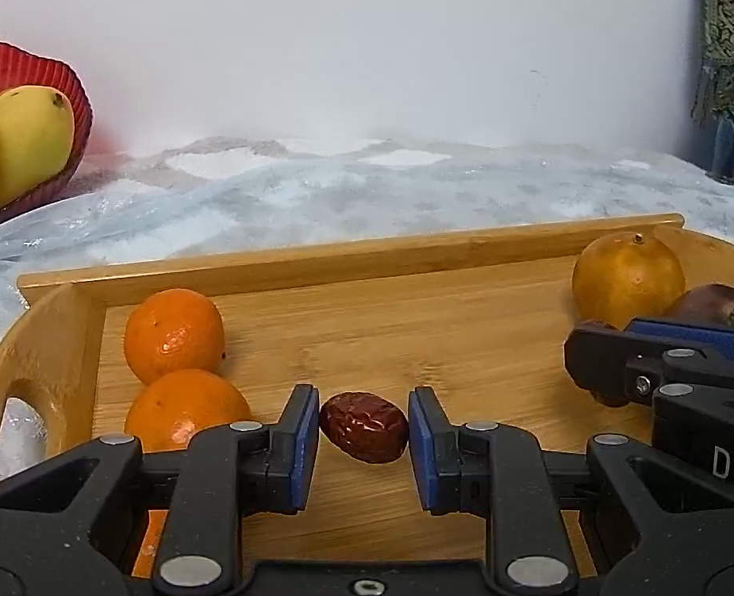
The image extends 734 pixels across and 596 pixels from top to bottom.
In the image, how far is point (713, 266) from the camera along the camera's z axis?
11.40 inches

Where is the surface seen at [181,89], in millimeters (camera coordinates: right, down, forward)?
(-186, -206, 545)

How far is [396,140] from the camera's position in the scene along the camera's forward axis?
61.4cm

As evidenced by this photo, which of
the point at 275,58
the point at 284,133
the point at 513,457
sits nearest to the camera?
the point at 513,457

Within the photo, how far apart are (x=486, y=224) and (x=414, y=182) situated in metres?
0.089

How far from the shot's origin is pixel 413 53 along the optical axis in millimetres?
580

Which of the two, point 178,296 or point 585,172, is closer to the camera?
point 178,296

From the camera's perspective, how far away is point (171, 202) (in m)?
0.372

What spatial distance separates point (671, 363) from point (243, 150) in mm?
482

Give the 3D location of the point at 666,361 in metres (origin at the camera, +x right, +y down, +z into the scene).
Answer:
(0.072, 0.016, 0.130)

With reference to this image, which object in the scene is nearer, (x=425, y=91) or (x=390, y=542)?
(x=390, y=542)

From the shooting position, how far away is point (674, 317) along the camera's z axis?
0.210 m

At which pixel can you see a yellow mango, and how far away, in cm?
[24, 140], 35.1 cm

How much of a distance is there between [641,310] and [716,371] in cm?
12.6

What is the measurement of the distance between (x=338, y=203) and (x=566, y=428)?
0.807 feet

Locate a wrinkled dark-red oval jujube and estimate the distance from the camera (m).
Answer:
(363, 428), 0.144 m

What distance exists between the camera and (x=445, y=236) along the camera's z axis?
306 millimetres

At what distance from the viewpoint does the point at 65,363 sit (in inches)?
8.30

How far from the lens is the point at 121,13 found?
19.25 inches
